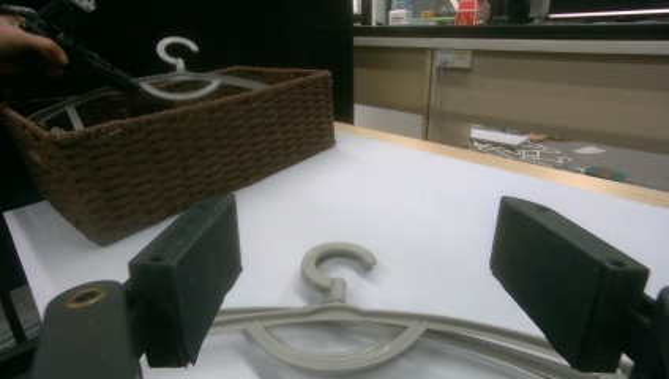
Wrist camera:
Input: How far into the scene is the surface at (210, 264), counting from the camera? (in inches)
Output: 3 in
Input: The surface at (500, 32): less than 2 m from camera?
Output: yes
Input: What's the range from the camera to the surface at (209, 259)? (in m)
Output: 0.08 m
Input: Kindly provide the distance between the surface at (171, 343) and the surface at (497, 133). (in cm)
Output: 260 cm
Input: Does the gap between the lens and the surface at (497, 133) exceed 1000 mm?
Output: yes
